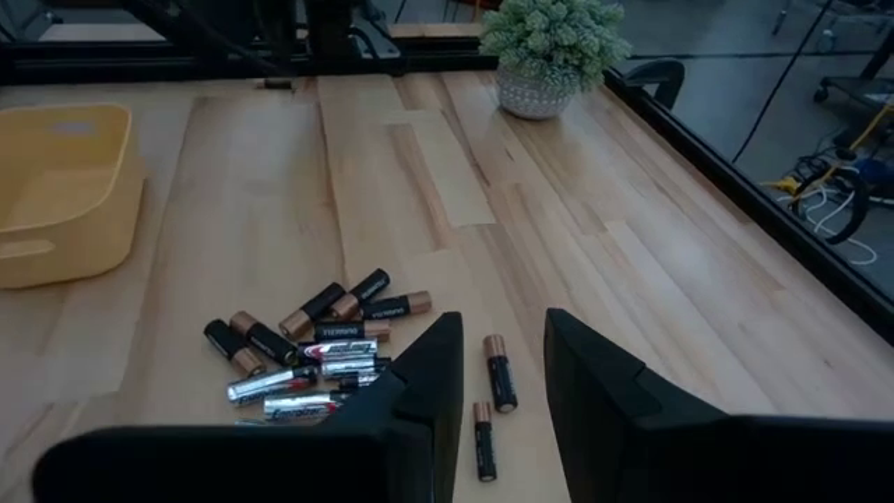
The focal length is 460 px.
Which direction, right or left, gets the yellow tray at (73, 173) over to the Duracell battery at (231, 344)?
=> Right.
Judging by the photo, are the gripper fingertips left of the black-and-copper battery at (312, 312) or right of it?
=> Right.
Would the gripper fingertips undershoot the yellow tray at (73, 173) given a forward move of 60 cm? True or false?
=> False.
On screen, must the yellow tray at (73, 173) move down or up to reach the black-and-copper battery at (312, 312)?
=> Down.
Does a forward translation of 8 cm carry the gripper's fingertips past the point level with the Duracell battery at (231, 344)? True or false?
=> False.
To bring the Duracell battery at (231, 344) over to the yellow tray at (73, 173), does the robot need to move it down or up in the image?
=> Up.
